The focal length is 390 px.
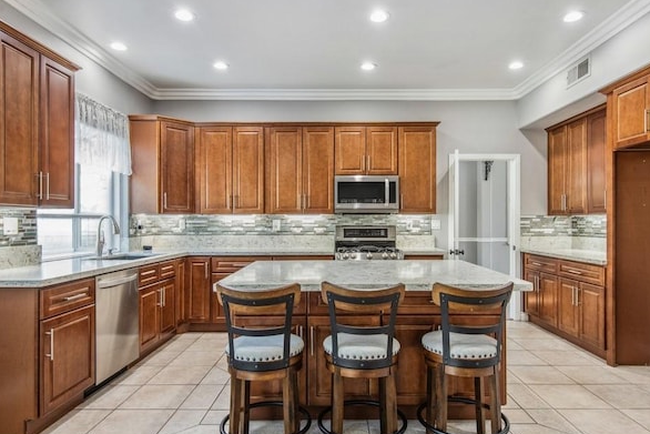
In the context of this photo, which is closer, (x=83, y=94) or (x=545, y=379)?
(x=545, y=379)

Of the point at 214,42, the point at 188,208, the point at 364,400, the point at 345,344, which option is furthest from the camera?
the point at 188,208

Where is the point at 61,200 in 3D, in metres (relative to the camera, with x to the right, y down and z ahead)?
(-1.97, -0.12, 3.00)

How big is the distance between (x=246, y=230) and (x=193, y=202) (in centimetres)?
75

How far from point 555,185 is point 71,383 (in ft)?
17.5

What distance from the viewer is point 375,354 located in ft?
6.27

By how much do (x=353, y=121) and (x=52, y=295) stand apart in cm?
363

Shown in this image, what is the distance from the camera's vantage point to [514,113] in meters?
5.12

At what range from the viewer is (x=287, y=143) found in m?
4.87

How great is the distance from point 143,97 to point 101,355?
327cm

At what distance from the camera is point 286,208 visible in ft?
16.0

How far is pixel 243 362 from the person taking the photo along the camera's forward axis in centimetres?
192

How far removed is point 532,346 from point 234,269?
3.33 m

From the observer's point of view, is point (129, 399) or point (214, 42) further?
point (214, 42)

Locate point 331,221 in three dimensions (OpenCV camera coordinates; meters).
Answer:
(0.08, 0.06, 5.15)

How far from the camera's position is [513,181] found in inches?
200

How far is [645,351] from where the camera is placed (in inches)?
132

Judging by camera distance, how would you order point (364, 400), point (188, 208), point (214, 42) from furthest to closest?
point (188, 208) → point (214, 42) → point (364, 400)

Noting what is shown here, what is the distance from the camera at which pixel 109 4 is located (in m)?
3.12

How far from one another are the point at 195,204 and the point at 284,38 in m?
2.32

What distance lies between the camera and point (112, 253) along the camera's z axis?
4.02 metres

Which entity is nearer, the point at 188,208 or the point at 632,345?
the point at 632,345

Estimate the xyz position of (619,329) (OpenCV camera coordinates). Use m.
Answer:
(2.61, 0.99, 3.39)
